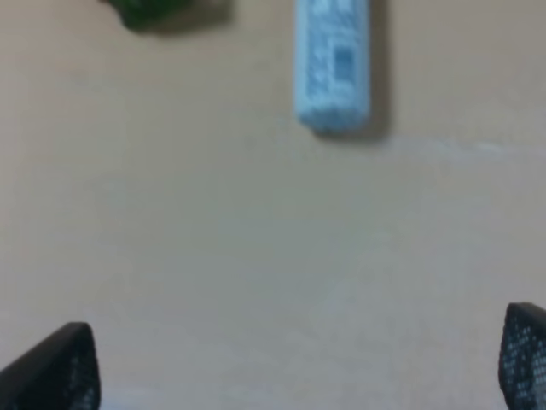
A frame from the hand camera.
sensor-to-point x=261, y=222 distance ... 36.3 centimeters
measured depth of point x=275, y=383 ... 34.5 centimeters
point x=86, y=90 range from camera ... 39.0 centimeters
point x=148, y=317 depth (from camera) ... 35.8 centimeters
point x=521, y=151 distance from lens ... 36.0 centimeters
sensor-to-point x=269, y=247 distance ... 36.0 centimeters
